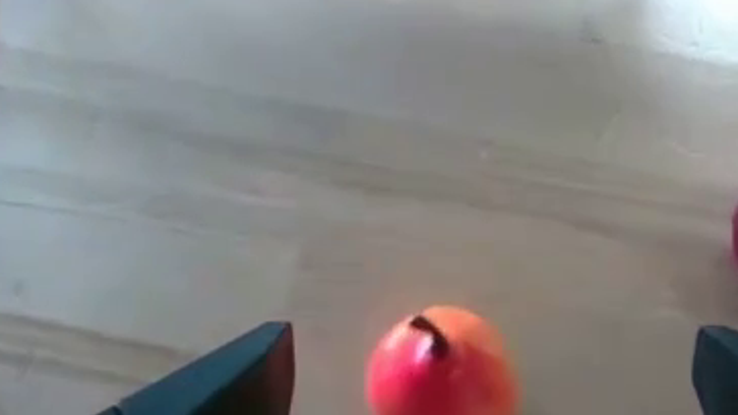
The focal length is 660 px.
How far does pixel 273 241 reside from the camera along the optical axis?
0.17m

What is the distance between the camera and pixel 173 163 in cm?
18.2

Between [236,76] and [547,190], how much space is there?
94 millimetres

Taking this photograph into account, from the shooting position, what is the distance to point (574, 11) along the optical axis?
20.7 centimetres

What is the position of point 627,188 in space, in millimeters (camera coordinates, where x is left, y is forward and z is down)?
(-72, 178, -5)

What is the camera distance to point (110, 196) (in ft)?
0.58

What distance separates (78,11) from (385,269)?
12.3 centimetres

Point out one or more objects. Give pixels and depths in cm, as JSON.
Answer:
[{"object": "orange fruit", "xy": [440, 383], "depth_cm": 12.6}]

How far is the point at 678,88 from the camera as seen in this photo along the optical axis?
0.19 meters

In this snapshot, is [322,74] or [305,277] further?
[322,74]

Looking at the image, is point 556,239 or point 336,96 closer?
point 556,239

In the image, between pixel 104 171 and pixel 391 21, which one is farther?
pixel 391 21

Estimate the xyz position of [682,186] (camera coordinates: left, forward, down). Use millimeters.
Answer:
(-88, 178, -6)

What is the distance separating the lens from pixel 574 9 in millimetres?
207

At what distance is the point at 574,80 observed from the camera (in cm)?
19.5

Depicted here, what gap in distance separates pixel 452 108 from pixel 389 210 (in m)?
0.04

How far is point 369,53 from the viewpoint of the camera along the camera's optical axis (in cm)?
19.9
